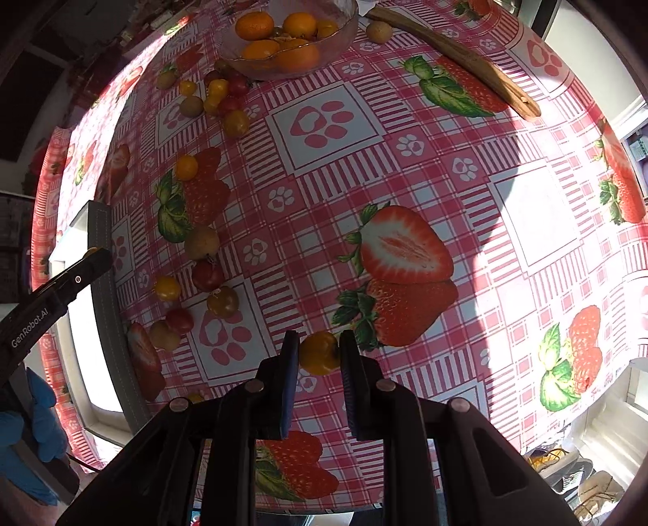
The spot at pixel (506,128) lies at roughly 12 cm from the camera.
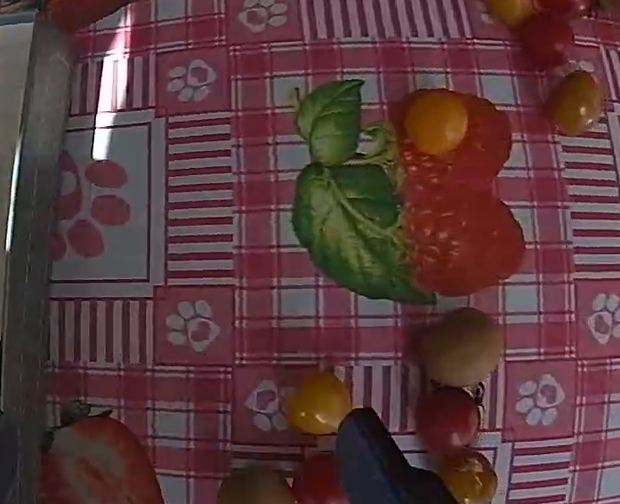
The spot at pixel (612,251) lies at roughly 19 cm from the camera.
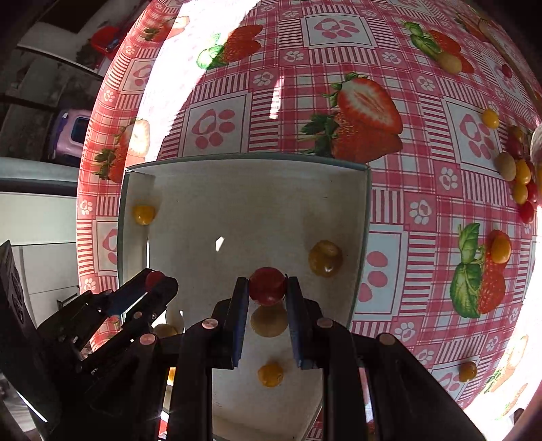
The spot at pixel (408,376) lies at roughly 4 cm from the camera.
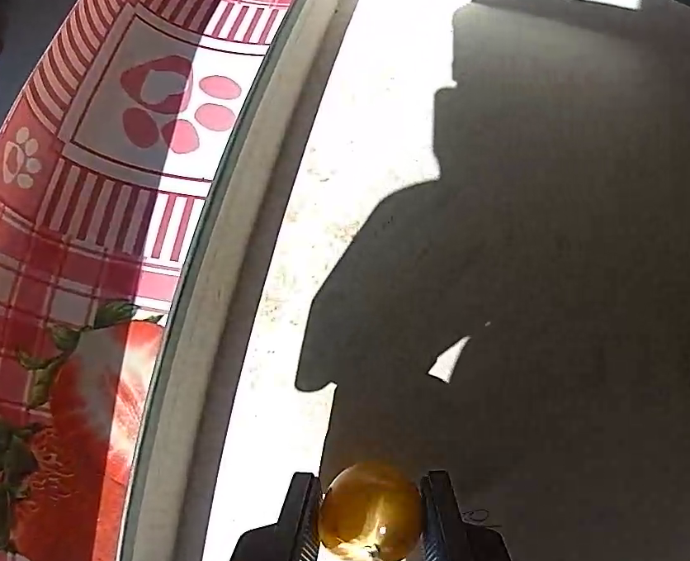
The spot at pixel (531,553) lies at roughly 12 cm from the camera.
